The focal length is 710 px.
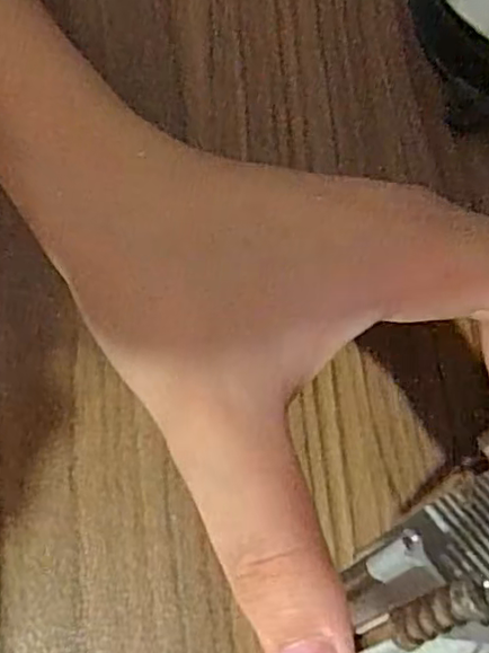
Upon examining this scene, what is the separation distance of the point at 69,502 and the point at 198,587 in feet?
0.136

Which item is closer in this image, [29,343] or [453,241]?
[453,241]

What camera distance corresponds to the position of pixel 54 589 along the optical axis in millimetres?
197

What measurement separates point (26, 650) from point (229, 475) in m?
0.103

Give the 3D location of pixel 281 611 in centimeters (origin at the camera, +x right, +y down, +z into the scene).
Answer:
(0.6, 4.5, 11.9)

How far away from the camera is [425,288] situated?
0.447 ft

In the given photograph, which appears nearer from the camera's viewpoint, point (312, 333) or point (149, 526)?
point (312, 333)

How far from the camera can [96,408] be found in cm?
20.4

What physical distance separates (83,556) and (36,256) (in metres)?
0.083

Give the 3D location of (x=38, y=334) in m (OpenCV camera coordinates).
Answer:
(-0.058, 0.002, 0.208)

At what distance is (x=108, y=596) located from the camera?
0.195m

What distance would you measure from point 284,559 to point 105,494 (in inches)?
3.57

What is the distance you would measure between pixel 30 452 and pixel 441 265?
127 mm

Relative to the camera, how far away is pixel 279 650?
11.9 cm

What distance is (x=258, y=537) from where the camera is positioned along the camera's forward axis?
122 millimetres

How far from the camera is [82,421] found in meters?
0.204

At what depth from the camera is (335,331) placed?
0.138 m

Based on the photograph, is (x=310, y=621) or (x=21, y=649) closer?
(x=310, y=621)

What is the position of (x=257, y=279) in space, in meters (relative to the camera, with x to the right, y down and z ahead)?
(0.003, -0.009, 0.137)

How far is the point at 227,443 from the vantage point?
5.03 inches

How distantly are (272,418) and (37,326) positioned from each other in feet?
0.337
